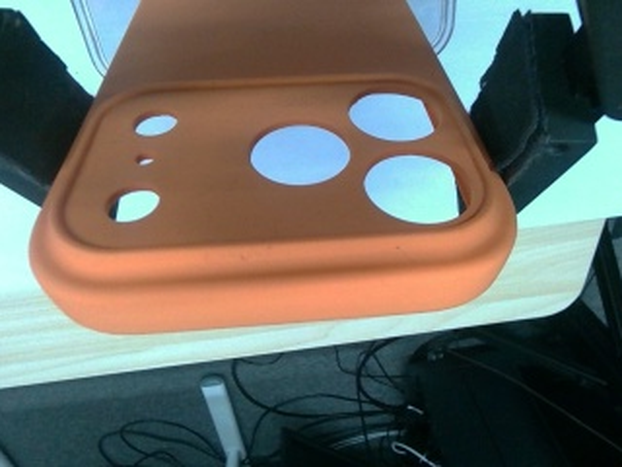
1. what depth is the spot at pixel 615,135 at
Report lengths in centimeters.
21.8 cm
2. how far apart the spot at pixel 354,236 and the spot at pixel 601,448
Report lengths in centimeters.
118.6 cm
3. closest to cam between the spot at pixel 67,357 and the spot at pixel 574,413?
The spot at pixel 67,357
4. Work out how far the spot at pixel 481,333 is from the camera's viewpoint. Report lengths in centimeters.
117.8 cm
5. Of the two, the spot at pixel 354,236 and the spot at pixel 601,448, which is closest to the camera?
The spot at pixel 354,236
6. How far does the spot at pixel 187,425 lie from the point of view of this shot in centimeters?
140.5 cm
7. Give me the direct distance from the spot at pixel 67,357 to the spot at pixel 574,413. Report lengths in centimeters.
112.4 cm
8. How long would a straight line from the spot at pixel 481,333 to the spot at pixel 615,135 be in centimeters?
106.6 cm
